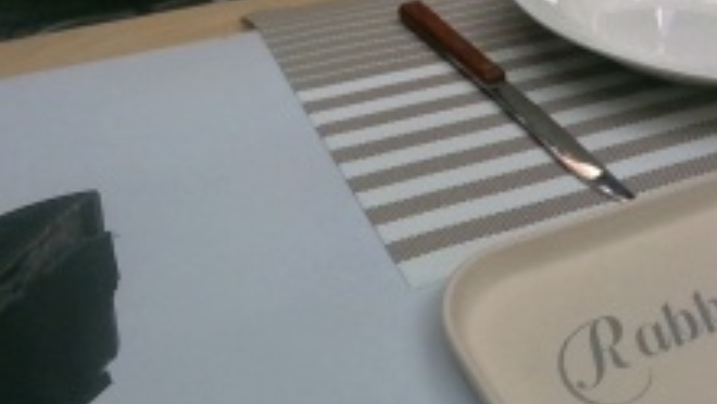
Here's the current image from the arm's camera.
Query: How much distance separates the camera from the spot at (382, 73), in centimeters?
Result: Roughly 37.7 centimeters.
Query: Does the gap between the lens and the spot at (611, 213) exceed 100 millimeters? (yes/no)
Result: Yes.
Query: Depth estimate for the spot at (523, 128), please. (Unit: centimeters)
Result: It's about 33.1 centimeters away.
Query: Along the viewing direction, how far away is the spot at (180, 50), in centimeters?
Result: The spot at (180, 50) sits about 41.2 centimeters away.
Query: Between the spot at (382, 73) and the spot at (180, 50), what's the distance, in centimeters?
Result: Close to 12.2 centimeters.
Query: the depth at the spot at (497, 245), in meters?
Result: The spot at (497, 245) sits about 0.253 meters away.
